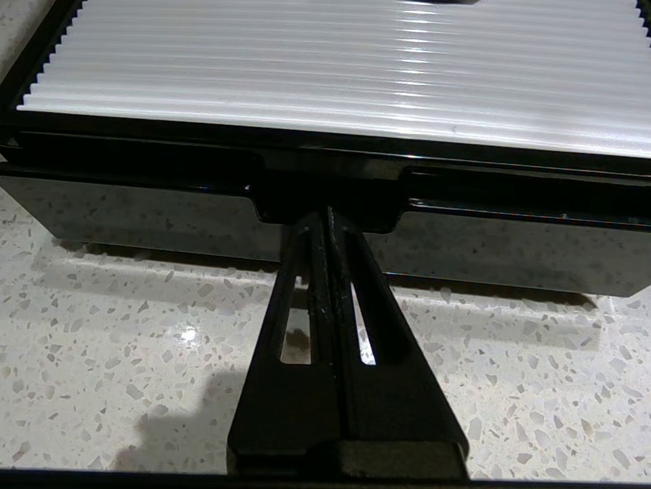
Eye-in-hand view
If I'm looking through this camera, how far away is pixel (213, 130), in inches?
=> about 4.9 inches
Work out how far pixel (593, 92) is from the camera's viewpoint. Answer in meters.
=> about 0.138 meters
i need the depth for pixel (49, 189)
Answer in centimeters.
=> about 13.5 centimeters
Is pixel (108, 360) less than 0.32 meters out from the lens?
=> yes
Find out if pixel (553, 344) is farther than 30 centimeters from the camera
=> no
